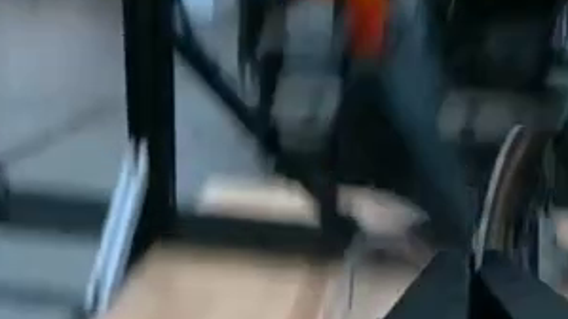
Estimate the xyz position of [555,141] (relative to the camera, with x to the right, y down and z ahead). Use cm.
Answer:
(10.8, -0.7, 23.1)

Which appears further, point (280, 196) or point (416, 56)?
point (280, 196)

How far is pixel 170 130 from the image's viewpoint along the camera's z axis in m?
0.633

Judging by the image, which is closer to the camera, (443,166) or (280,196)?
(443,166)

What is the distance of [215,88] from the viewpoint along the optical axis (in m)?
0.606

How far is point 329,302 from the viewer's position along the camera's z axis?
582 mm

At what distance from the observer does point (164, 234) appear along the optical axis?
2.190 ft

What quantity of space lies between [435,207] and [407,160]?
21 mm

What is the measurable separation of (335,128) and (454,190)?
0.194 feet

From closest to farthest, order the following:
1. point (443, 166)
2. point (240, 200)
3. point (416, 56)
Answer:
1. point (443, 166)
2. point (416, 56)
3. point (240, 200)

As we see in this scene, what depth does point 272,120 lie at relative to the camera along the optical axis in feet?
0.801

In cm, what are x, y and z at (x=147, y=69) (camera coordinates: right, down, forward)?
(-12.2, -8.3, 60.6)

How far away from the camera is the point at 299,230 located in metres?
0.685

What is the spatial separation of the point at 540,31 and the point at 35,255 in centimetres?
54.0

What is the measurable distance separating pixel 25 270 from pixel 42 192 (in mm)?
156

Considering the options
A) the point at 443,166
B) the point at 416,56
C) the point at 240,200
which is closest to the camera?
the point at 443,166

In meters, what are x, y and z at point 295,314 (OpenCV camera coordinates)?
(0.012, 0.140, 0.562)

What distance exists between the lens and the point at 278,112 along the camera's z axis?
24.1 cm

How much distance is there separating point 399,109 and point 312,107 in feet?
0.134

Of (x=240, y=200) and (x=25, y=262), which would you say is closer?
(x=25, y=262)

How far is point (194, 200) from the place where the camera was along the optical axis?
0.751 metres

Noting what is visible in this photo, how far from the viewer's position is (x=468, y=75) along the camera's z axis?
236 mm
